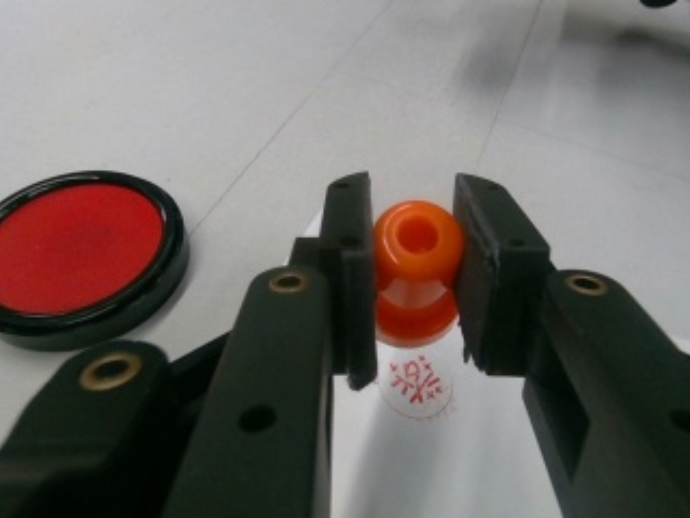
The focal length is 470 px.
How far is the spot at pixel (89, 145) from me, looking through this camera in centimeters? -> 20.9
Find the distance between the spot at pixel (328, 29) and the orange stamp seen at (415, 264). (Unit: centimeters) -> 23.5
Estimate the distance that separates the spot at pixel (318, 437) and the spot at pixel (89, 145). (Unit: centimeters) -> 20.4
Is the orange stamp seen at (415, 264) farther from the camera than the spot at pixel (328, 29), or is it the other way around? -> spot at pixel (328, 29)
In terms of depth, which comes first from the camera: the spot at pixel (639, 411) or the spot at pixel (682, 262)? -> spot at pixel (639, 411)
Depth to the spot at pixel (475, 426), please. (Unit: centimeters) -> 14.0
Quick one: the spot at pixel (419, 288) or the spot at pixel (318, 437), which is farther out from the camera? -> spot at pixel (419, 288)
